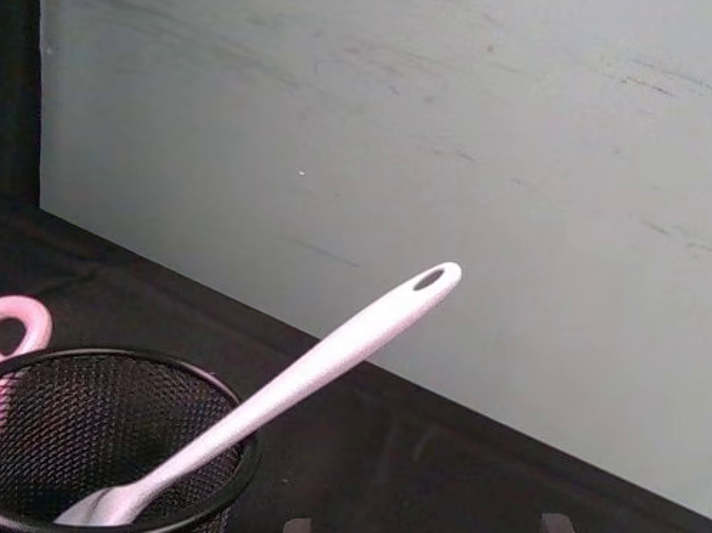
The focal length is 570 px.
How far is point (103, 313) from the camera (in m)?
0.39
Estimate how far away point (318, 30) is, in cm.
66.6
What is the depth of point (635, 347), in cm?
69.7
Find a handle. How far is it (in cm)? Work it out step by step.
Position in the image: (403, 305)
Opposite edges: (145, 492), (457, 266)
Size in the image = sqrt((457 - 145)^2 + (492 - 266)^2) = 385 px
Actual size: about 12.7 cm
Distance = focal length * actual size / size in the image = 570 * 12.7 / 385 = 18.8 cm
